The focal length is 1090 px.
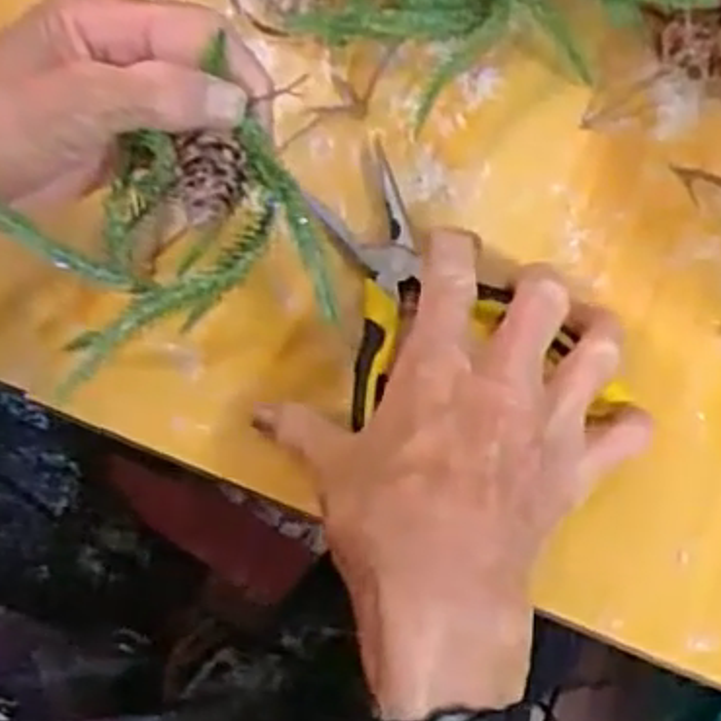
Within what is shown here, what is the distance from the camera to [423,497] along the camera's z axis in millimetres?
325

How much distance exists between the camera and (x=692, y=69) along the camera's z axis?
0.459 m

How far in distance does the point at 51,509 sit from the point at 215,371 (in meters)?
0.165

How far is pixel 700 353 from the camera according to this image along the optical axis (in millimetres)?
428

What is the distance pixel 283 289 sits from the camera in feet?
1.484

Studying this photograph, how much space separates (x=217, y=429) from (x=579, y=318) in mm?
148

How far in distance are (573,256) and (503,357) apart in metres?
0.093

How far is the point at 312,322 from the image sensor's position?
440 millimetres

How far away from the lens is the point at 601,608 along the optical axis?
0.393m

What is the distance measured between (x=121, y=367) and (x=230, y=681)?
14.3 cm

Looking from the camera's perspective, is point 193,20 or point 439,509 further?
point 193,20

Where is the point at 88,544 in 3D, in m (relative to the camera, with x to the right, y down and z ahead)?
(-0.133, 0.091, 0.541)

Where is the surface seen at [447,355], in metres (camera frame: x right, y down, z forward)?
(0.029, -0.002, 0.362)

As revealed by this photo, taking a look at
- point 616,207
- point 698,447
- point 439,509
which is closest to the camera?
point 439,509

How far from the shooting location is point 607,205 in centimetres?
45.5

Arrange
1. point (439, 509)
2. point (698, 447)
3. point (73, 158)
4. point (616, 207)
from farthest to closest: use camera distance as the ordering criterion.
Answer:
point (616, 207) > point (698, 447) > point (73, 158) > point (439, 509)

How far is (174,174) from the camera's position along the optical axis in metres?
0.358

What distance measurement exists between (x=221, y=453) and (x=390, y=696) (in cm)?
14.3

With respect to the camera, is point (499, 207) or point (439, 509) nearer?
point (439, 509)

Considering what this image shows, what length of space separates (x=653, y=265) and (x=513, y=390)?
11.7cm

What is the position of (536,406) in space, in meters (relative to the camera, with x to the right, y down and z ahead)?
(0.060, 0.015, 0.366)

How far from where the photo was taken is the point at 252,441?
0.423 metres
